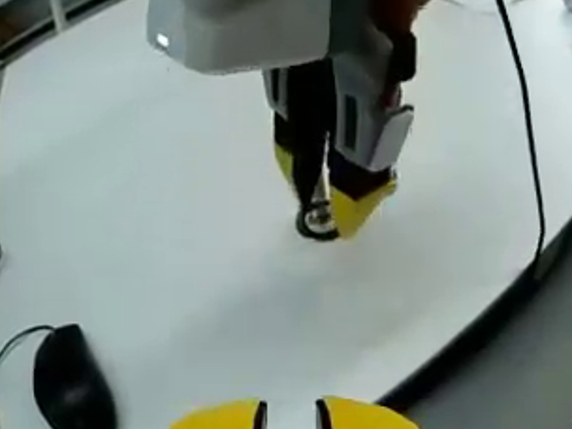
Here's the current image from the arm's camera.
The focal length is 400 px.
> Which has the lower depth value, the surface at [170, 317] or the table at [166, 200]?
The surface at [170, 317].
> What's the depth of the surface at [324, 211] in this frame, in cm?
Around 26.5 centimetres.
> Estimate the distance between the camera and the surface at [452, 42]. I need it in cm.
Around 48.8 centimetres.
